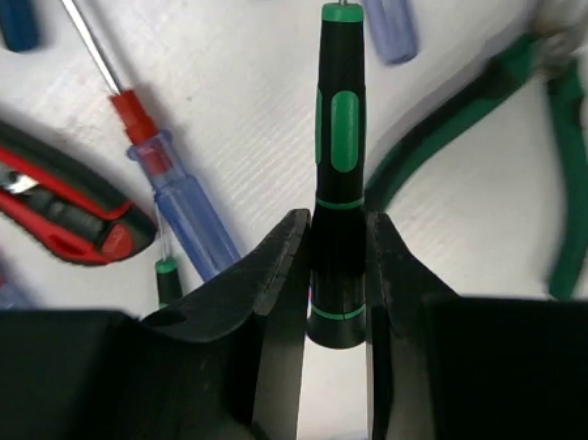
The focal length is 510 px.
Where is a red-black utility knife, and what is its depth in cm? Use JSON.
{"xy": [47, 199], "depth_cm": 22.4}
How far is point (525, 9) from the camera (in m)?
0.23
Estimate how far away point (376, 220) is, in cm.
13.4
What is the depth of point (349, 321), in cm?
14.2
